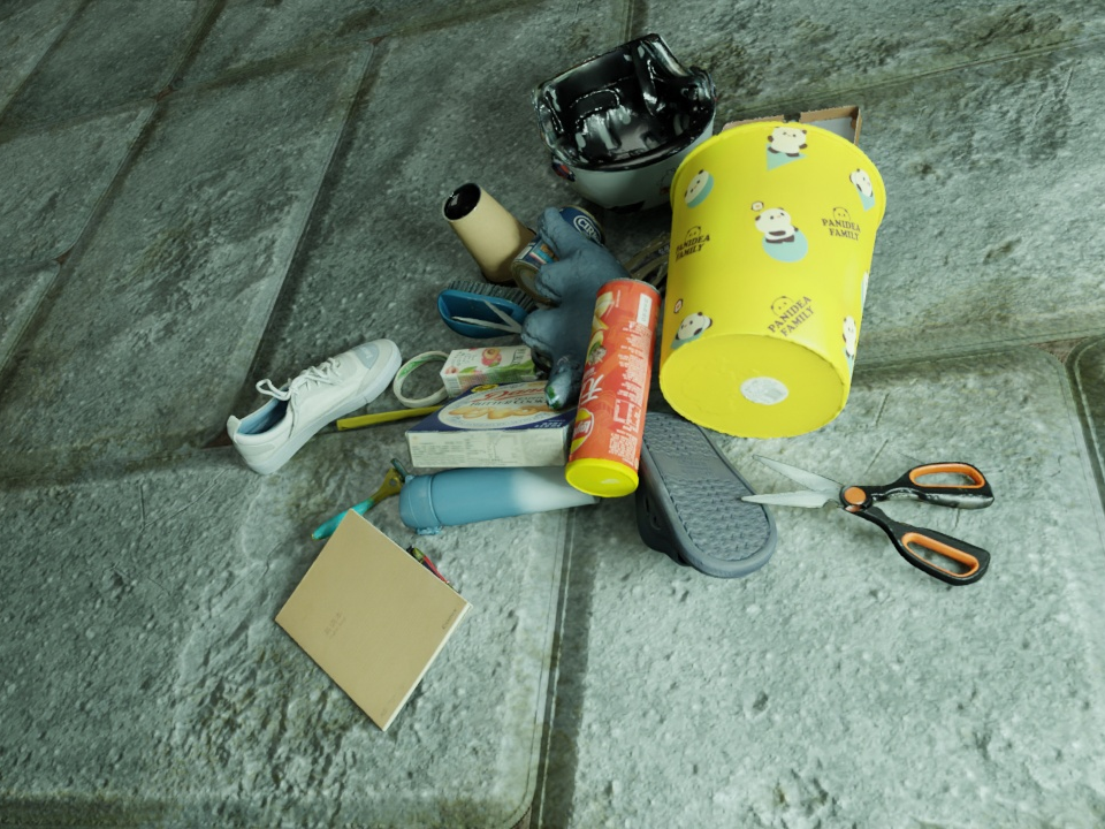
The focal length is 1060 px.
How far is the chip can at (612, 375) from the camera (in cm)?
105.6
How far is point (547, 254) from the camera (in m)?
1.31
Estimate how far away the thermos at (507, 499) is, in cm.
113.9
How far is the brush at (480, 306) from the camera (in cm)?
134.4
